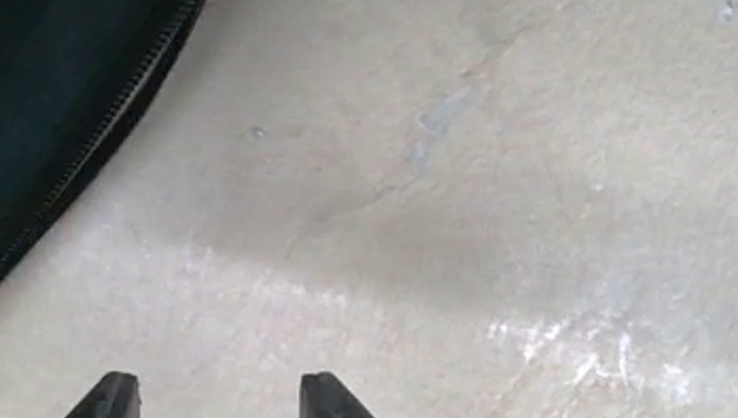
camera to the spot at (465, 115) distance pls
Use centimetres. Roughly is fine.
About 19 cm.
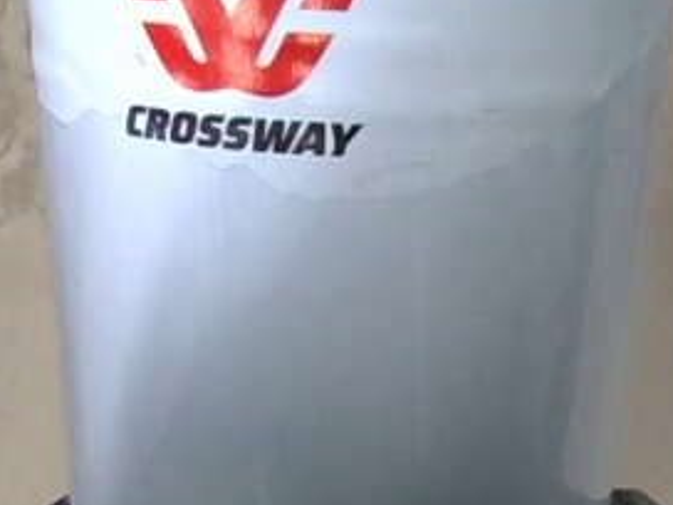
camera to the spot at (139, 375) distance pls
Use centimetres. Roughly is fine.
About 10 cm.
